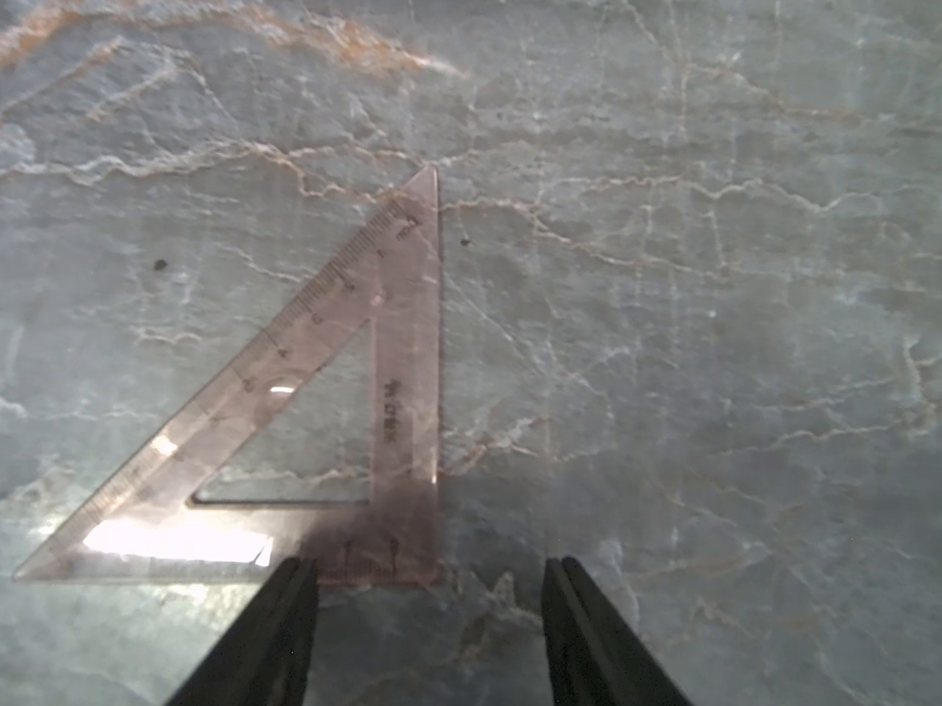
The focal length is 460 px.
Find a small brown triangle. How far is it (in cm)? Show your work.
Pixel: (410, 368)
Endpoints: (222, 369), (430, 579)
Size in the image = √((430 - 222)² + (579 - 369)²) = 296 px
Physical size ≈ 6.4 cm
Depth = focal length × physical size / size in the image = 460 × 6.4 / 296 = 9.9 cm
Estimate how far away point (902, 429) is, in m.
0.11
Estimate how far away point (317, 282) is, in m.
0.11
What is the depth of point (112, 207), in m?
0.10
